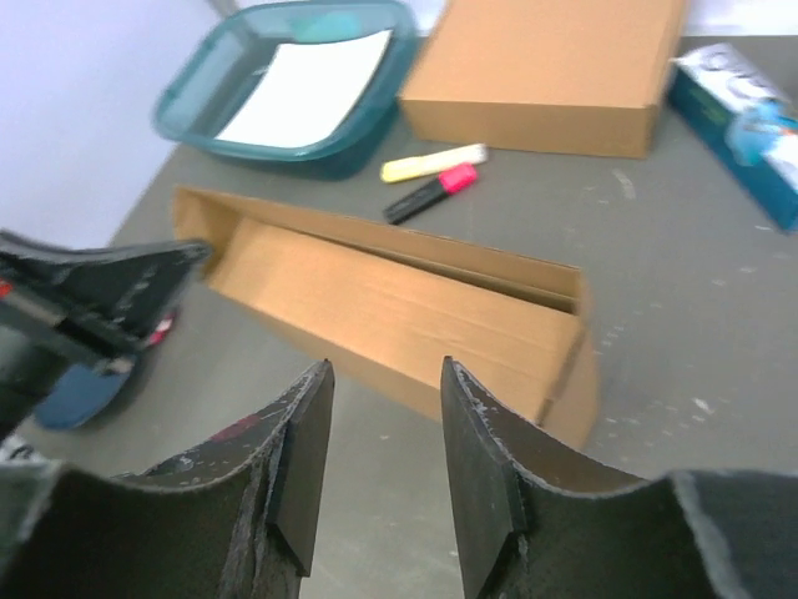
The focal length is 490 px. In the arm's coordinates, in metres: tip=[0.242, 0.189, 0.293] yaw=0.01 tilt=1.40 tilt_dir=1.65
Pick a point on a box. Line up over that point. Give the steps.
Box: at (536, 75)
Where the gripper would land: (513, 499)
Error right in the image ≈ 0.077 m
Error up in the image ≈ 0.383 m
Image right, in the arm's axes = (cos(yaw), sin(yaw)) = (cos(0.01), sin(0.01)) = (1.000, 0.010)
Image up, in the arm's axes = (-sin(yaw), cos(yaw)) = (-0.010, 1.000)
Move = error right × image right + error up × image up = 0.077 × (1.000, 0.010) + 0.383 × (-0.010, 1.000) = (0.073, 0.384) m
Goal = tip + move = (0.242, 0.189) + (0.073, 0.384) = (0.315, 0.573) m
Distance to move = √(0.073² + 0.384²) = 0.391 m
Lined up before the move (within 0.02 m)? 0.391 ≥ 0.02, so no
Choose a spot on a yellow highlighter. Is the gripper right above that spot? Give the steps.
Yellow highlighter: at (412, 167)
Where the gripper would land: (513, 499)
Error right in the image ≈ -0.070 m
Error up in the image ≈ 0.353 m
Image right, in the arm's axes = (cos(yaw), sin(yaw)) = (cos(0.01), sin(0.01)) = (1.000, 0.010)
Image up, in the arm's axes = (-sin(yaw), cos(yaw)) = (-0.010, 1.000)
Move = error right × image right + error up × image up = -0.070 × (1.000, 0.010) + 0.353 × (-0.010, 1.000) = (-0.074, 0.352) m
Goal = tip + move = (0.242, 0.189) + (-0.074, 0.352) = (0.168, 0.541) m
Distance to move = √((-0.074)² + 0.352²) = 0.360 m
Lined up (within 0.02 m)? 0.360 ≥ 0.02, so no
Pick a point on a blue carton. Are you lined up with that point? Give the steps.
Blue carton: at (741, 115)
Where the gripper would land: (513, 499)
Error right in the image ≈ 0.233 m
Error up in the image ≈ 0.290 m
Image right, in the arm's axes = (cos(yaw), sin(yaw)) = (cos(0.01), sin(0.01)) = (1.000, 0.010)
Image up, in the arm's axes = (-sin(yaw), cos(yaw)) = (-0.010, 1.000)
Move = error right × image right + error up × image up = 0.233 × (1.000, 0.010) + 0.290 × (-0.010, 1.000) = (0.230, 0.292) m
Goal = tip + move = (0.242, 0.189) + (0.230, 0.292) = (0.472, 0.481) m
Distance to move = √(0.230² + 0.292²) = 0.372 m
Lined up (within 0.02 m)? 0.372 ≥ 0.02, so no
